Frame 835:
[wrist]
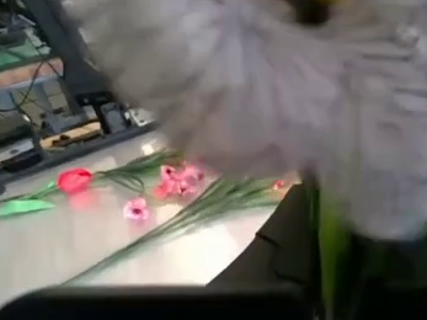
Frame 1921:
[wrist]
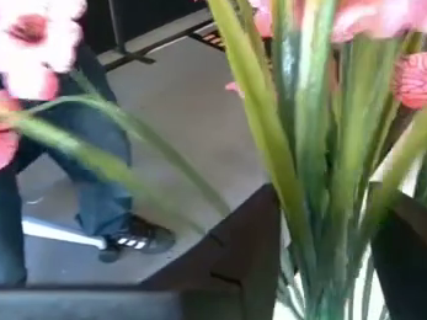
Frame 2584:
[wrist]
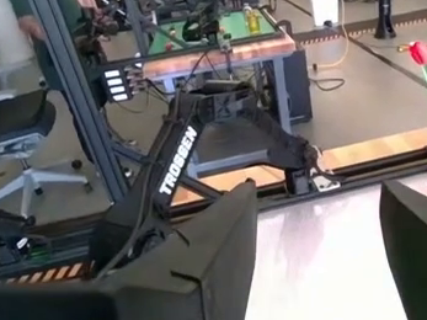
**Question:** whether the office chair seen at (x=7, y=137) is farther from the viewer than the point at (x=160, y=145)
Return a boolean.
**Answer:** True

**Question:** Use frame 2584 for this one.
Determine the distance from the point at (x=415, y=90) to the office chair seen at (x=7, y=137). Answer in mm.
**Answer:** Roughly 2863 millimeters.

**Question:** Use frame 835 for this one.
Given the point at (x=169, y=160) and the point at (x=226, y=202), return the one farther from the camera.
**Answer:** The point at (x=169, y=160) is more distant.

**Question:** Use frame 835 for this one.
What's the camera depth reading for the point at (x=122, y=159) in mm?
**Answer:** Somewhere near 731 millimeters.

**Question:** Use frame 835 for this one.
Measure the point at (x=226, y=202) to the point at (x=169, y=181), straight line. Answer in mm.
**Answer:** approx 118 millimeters

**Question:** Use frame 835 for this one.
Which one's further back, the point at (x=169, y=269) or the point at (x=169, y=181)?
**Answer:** The point at (x=169, y=181) is further.

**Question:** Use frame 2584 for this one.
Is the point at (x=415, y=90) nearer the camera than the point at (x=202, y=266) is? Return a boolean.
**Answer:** False

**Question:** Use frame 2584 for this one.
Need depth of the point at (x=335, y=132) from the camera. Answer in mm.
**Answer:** Depth: 2724 millimeters.

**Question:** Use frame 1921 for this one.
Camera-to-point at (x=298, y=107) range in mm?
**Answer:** Close to 85 millimeters.

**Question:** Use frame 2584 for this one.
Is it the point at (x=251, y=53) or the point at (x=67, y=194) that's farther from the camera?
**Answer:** The farther one is the point at (x=67, y=194).

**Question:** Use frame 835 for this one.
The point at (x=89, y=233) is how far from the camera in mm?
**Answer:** 555 millimeters from the camera.

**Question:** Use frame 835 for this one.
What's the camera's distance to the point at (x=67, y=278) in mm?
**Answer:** Its depth is about 485 millimeters.

